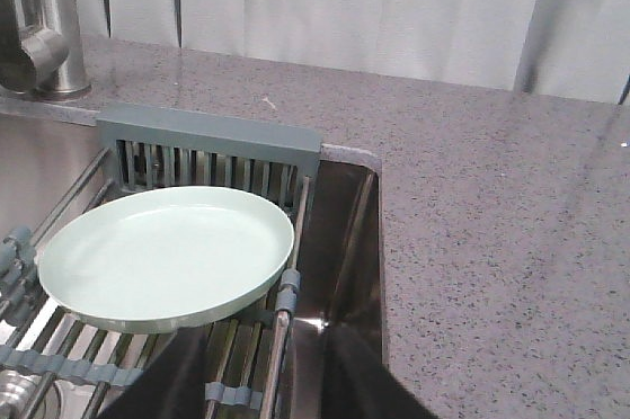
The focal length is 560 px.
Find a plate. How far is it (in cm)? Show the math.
Location: (160, 260)
Edges: (41, 282), (294, 237)
Span in pixels = sqrt((294 - 41)**2 + (282 - 237)**2) = 257 px
Actual span ~ 17.6 cm
Depth = focal length * actual span / span in pixels = 560 * 17.6 / 257 = 38.4 cm
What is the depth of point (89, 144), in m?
0.510
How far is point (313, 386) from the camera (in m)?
0.514
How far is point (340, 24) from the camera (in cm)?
59.0
